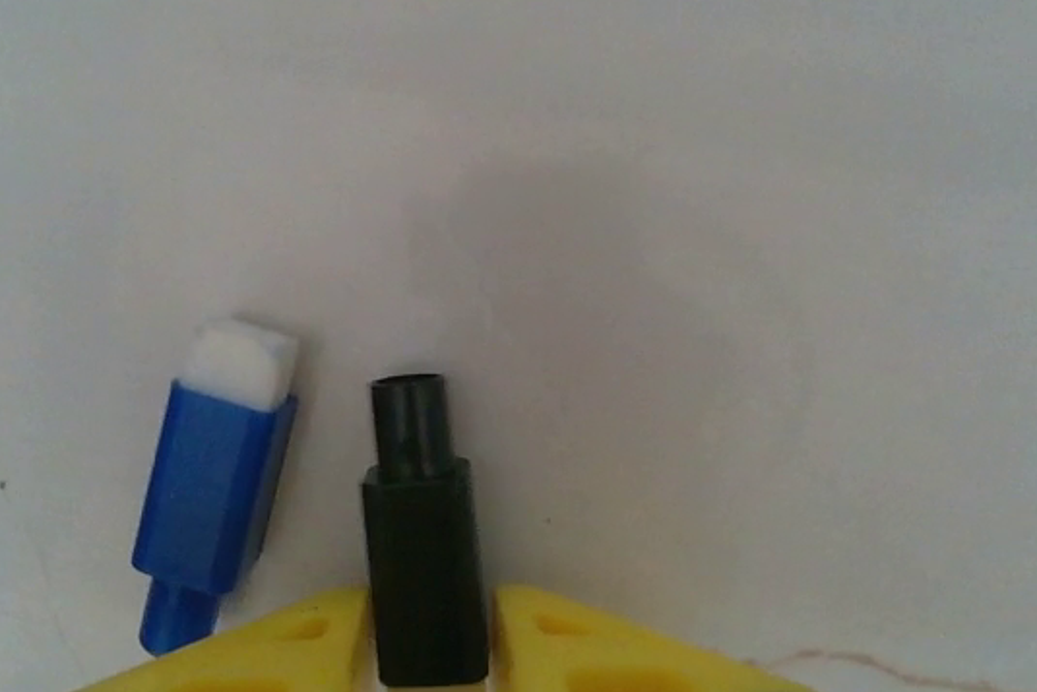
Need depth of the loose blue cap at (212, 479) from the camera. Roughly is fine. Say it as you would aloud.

Eighty-six millimetres

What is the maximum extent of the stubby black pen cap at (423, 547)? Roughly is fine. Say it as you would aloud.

Thirty-six millimetres

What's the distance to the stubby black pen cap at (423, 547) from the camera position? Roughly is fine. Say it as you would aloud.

Eighty-six millimetres

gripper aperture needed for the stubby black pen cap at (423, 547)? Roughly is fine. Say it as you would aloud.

Thirteen millimetres

